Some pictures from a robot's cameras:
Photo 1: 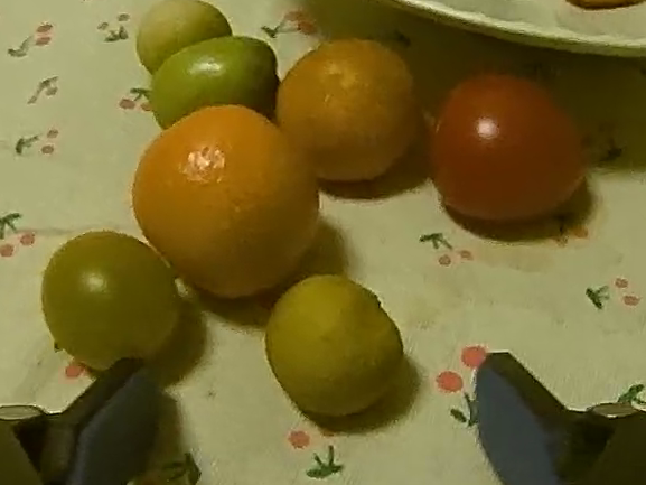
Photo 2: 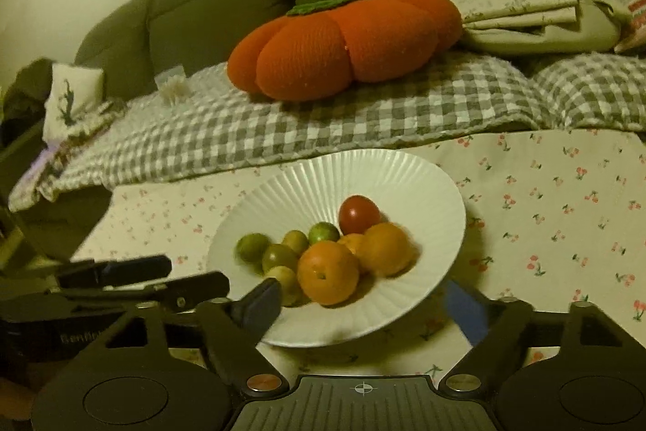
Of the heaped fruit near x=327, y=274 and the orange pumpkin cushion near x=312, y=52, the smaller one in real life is the heaped fruit.
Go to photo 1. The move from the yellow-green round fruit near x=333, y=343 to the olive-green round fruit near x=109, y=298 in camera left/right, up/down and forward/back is 1.7 inches left, 0.3 inches up and 0.3 inches forward.
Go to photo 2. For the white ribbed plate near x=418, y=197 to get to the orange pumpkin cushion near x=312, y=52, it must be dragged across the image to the left.
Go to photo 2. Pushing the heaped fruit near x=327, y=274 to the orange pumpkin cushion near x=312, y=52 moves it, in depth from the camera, farther
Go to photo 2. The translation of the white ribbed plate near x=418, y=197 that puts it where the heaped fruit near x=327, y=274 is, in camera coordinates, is 2.7 inches left, 1.9 inches down and 2.8 inches back.
